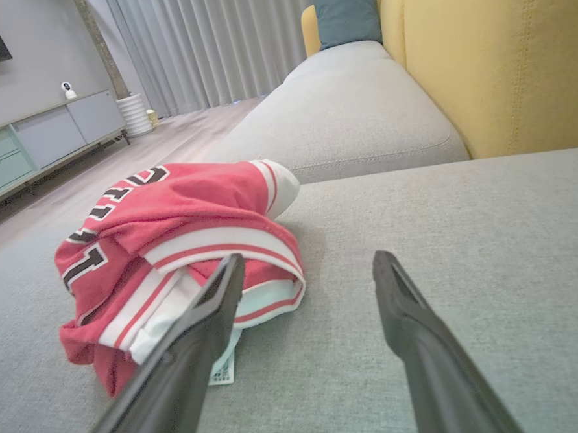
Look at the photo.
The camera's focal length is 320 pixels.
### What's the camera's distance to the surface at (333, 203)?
0.329 m

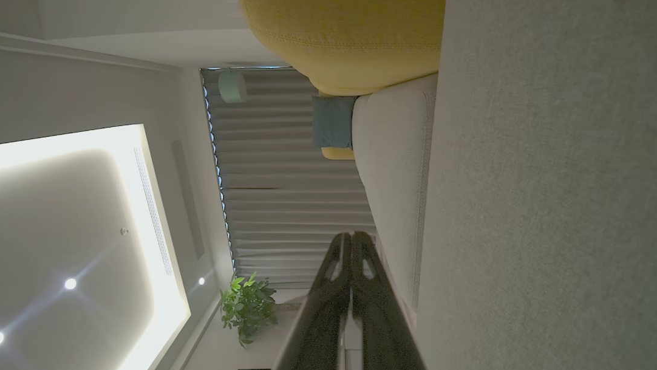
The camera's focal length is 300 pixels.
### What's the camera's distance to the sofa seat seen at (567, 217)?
0.145 m

